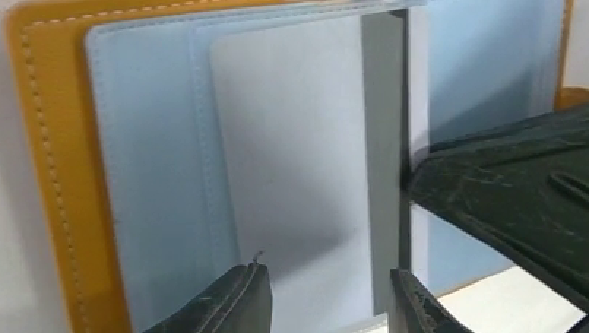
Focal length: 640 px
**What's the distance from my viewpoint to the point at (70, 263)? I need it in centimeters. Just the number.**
14.0

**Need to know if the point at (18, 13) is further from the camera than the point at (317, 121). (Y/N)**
N

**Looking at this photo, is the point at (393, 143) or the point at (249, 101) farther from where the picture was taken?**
point at (393, 143)

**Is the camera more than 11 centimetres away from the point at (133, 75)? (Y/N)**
Y

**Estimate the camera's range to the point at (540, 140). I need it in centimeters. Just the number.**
14.9

